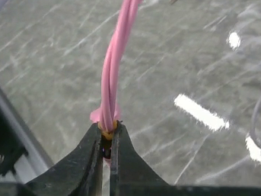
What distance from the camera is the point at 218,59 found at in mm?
335

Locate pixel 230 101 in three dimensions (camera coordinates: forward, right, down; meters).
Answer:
(0.307, 0.101, 0.003)

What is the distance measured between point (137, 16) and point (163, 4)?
0.137 ft

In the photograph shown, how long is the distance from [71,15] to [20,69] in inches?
5.19

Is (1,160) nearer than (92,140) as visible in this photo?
No

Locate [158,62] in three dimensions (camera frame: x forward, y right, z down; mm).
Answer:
(375, 35, -45)

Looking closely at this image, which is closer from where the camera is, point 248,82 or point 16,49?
point 248,82

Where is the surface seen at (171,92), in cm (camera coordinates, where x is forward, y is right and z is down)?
(34.6, 4.7, -0.7)

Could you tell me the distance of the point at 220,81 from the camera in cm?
32.2

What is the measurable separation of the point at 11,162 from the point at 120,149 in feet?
1.17

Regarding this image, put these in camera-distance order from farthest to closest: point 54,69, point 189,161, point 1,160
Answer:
point 54,69
point 1,160
point 189,161

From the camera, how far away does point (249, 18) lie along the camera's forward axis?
0.34 meters

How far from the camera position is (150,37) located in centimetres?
40.1

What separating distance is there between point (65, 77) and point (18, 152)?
127mm

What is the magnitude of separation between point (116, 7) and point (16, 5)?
0.29 m

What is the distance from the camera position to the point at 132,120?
35.5cm

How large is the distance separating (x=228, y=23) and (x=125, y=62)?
138mm

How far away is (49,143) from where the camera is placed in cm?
40.7

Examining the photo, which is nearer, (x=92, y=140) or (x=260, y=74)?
(x=92, y=140)

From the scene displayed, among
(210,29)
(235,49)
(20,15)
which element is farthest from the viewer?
(20,15)

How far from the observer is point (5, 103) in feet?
1.62

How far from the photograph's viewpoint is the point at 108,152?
122mm

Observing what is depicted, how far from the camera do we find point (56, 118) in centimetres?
42.2
